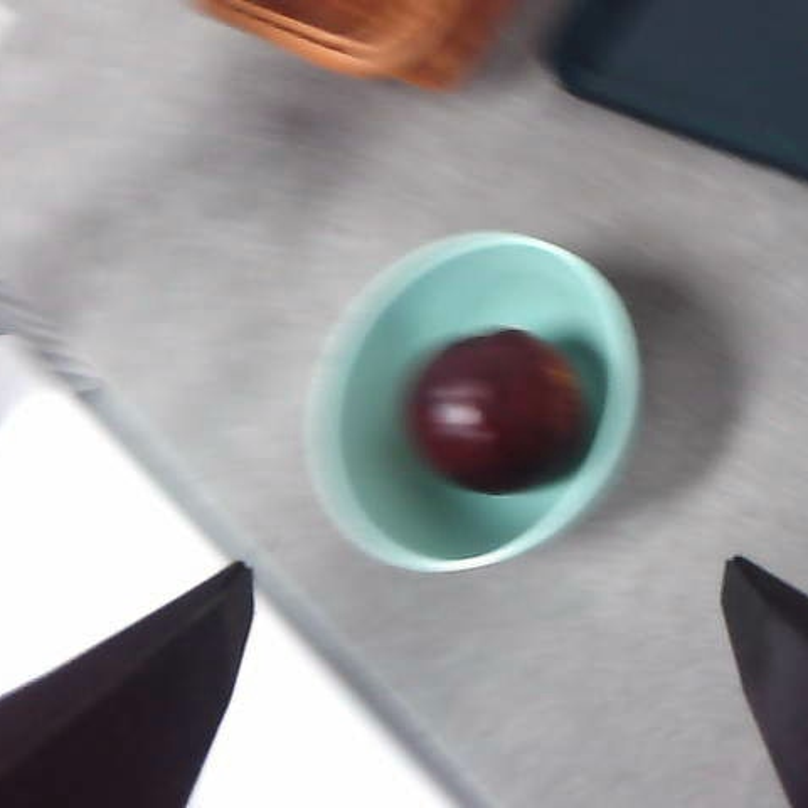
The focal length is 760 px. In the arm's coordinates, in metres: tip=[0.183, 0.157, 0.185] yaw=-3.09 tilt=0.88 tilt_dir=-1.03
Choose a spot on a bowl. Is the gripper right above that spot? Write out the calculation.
Bowl: at (356, 455)
Spot straight below the gripper: (718, 646)
Offset right in the image: about -0.113 m
Offset up in the image: about 0.067 m
Image right, in the arm's axes = (cos(yaw), sin(yaw)) = (cos(-3.09), sin(-3.09)) = (-0.999, -0.052)
Image up, in the arm's axes = (-sin(yaw), cos(yaw)) = (0.052, -0.999)
Move = offset right * image right + offset up * image up = -0.113 * (-0.999, -0.052) + 0.067 * (0.052, -0.999) = (0.116, -0.061) m
Goal = tip + move = (0.183, 0.157) + (0.116, -0.061) = (0.299, 0.096) m
Distance to move = sqrt(0.116^2 + (-0.061)^2) = 0.131 m
Lined up (within 0.02 m)? 0.131 >= 0.02, so no
